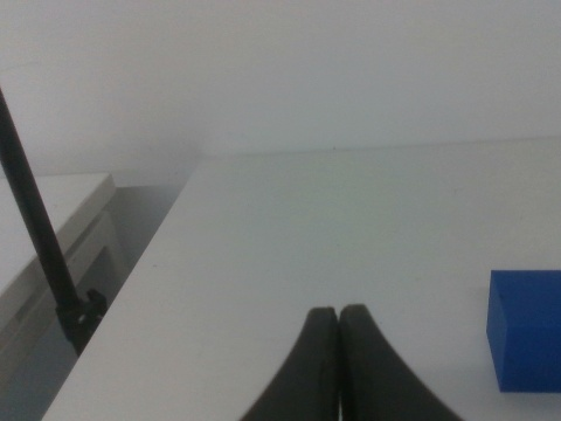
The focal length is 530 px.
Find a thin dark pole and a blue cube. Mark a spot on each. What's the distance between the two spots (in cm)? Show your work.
Thin dark pole: at (18, 176), depth ~ 40.4 cm
Blue cube: at (544, 331), depth ~ 28.1 cm
Gap in the image plane ~ 36.1 cm
Depth gap = 40.4 - 28.1 = 12.3 cm
Distance = sqrt(gap in the image plane**2 + depth gap**2) = sqrt(36.1**2 + 12.3**2) = 38.1 cm
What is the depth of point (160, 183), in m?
0.657
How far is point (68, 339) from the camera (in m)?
0.479
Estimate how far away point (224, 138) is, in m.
0.627
